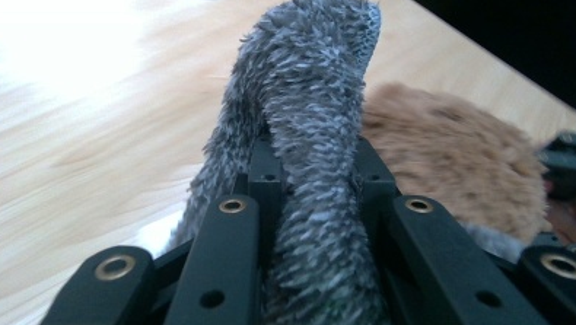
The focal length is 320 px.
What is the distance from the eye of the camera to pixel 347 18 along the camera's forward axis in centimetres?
11.3

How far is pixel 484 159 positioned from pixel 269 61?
0.134m

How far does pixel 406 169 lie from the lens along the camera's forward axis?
15.9 cm

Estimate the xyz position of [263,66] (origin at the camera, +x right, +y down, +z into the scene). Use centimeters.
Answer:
(-0.8, -3.1, 10.3)

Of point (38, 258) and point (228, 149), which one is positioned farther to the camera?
point (38, 258)

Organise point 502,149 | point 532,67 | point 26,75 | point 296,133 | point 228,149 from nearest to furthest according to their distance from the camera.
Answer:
point 296,133, point 228,149, point 502,149, point 26,75, point 532,67

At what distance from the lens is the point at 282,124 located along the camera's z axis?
0.095 m

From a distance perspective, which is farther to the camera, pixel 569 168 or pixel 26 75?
pixel 26 75

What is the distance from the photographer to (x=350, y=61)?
0.105 metres

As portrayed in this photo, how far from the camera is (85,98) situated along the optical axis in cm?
25.5

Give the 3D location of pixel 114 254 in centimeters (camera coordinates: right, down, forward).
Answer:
(-3.4, 1.8, 6.2)

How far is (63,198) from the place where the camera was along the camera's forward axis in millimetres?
210

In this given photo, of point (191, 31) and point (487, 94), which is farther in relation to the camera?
point (487, 94)

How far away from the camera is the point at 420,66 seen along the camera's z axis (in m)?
0.381

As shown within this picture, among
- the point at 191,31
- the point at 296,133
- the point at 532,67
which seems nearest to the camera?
the point at 296,133

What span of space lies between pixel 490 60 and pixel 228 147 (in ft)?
1.467

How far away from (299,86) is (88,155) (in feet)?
0.658

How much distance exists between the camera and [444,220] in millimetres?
69

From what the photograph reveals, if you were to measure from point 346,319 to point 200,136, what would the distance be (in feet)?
0.714

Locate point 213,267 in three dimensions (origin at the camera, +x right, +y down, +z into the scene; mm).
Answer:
(-13, 19, 56)

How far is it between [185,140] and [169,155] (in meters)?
0.018

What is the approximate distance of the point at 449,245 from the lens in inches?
2.39

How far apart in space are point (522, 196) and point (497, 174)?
0.054ft
